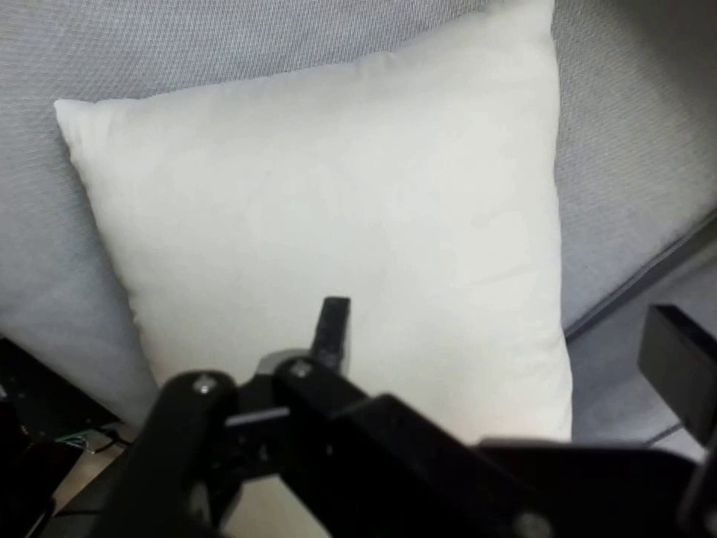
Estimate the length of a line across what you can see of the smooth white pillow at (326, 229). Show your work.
Physical span ~ 24.3 cm
Endpoints: (102, 239), (559, 219)
Span in pixels = sqrt((559 - 102)**2 + (239 - 219)**2) = 457 px
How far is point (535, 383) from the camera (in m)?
0.276
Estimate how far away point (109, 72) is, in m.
0.355
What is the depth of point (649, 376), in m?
0.156
